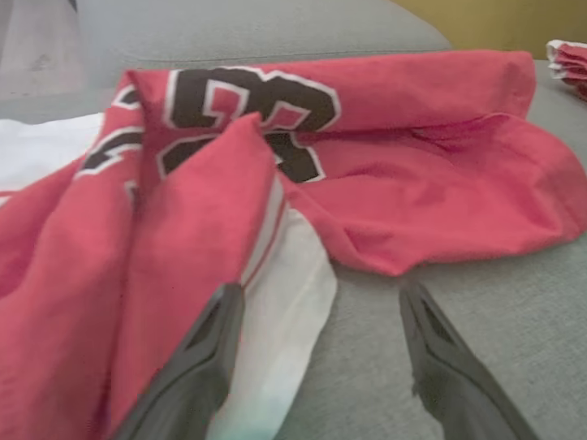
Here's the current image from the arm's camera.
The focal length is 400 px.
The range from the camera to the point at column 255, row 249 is 0.135 m.
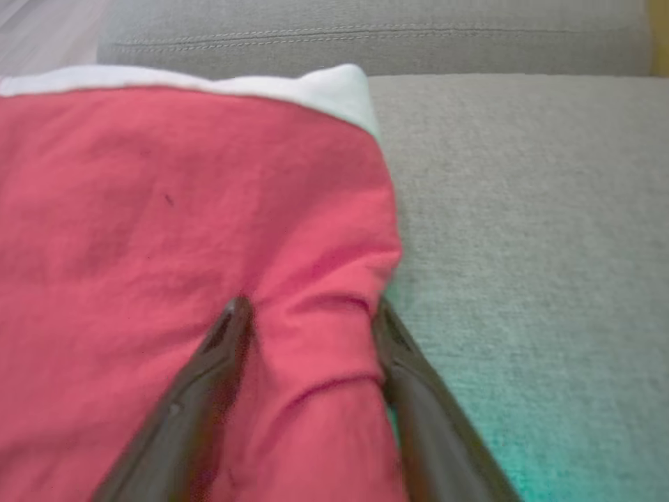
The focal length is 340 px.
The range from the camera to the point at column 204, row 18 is 0.318 m.
